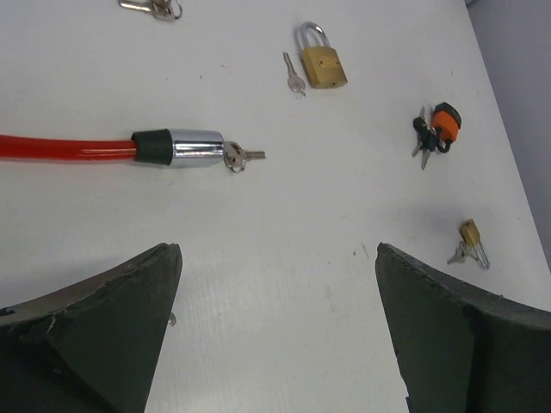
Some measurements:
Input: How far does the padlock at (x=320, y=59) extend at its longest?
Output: 7.5 centimetres
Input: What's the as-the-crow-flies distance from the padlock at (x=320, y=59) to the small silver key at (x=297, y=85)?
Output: 3.9 centimetres
